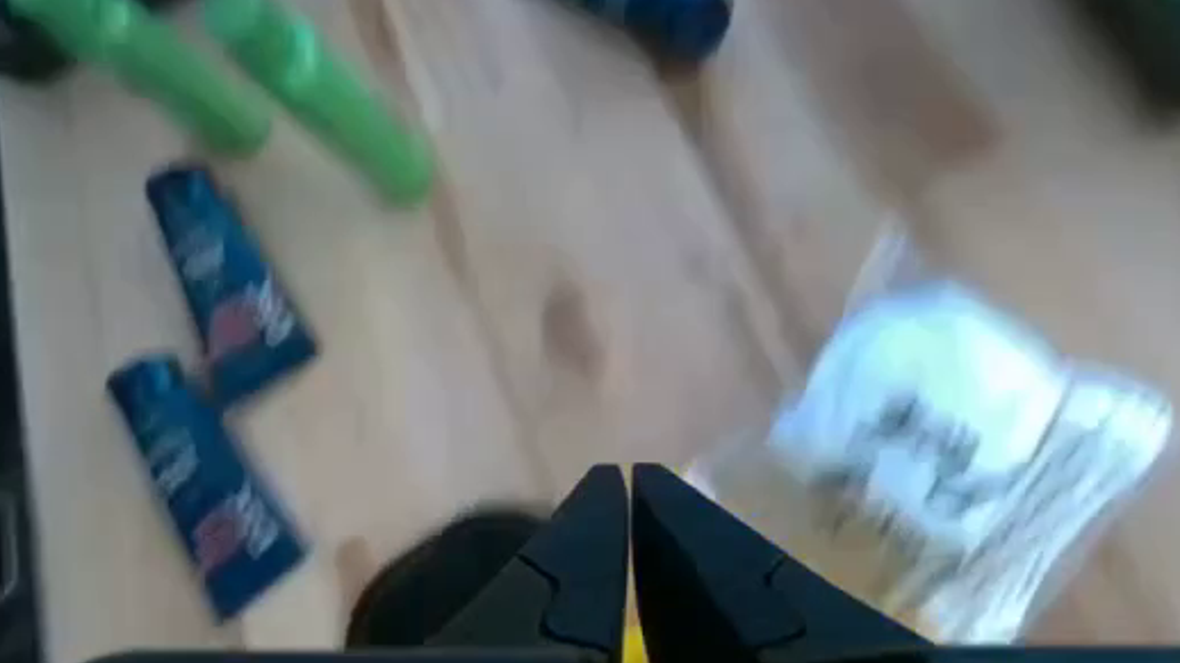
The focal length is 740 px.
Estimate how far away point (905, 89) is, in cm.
24.3
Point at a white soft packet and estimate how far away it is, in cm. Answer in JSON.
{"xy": [957, 449], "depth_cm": 18.8}
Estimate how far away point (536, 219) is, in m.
0.274
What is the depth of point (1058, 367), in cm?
19.2
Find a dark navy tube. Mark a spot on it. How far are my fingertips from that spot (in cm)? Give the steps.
Where the fingertips would meet: at (637, 487), depth ≈ 10.9 cm
Dark navy tube: at (235, 529), depth ≈ 26.9 cm
Forward = object depth − fingertip depth = 26.9 − 10.9 = 16.0 cm
Right of the fingertips ≈ -13.1 cm
Down from the fingertips ≈ 4.3 cm
Total distance = √(forward² + right² + down²) = √(16.0² + (-13.1)² + 4.3²) = 21.1 cm
